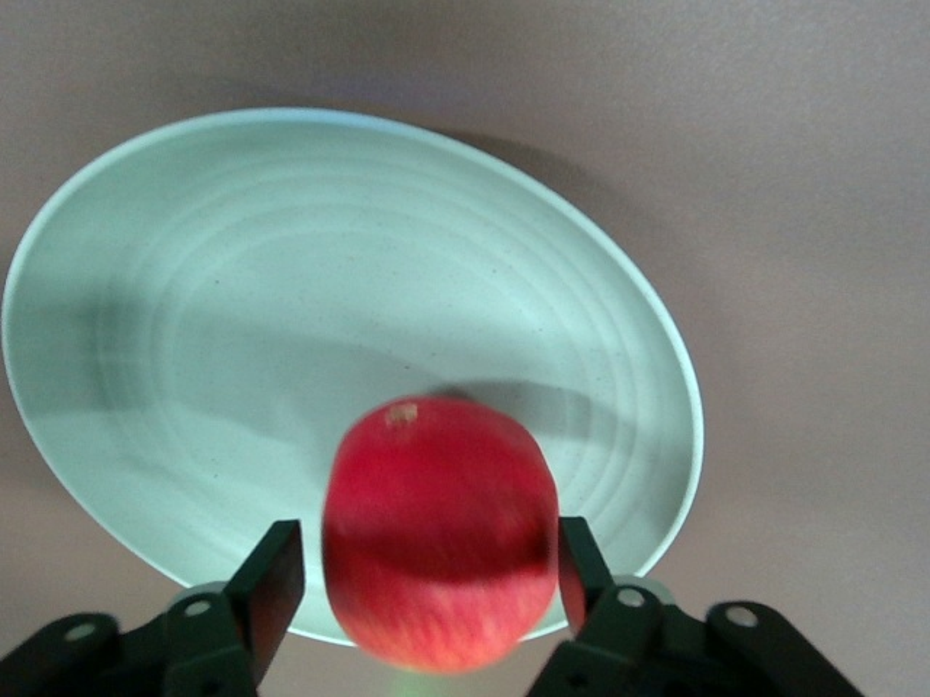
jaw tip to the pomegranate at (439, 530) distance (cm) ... 3.7
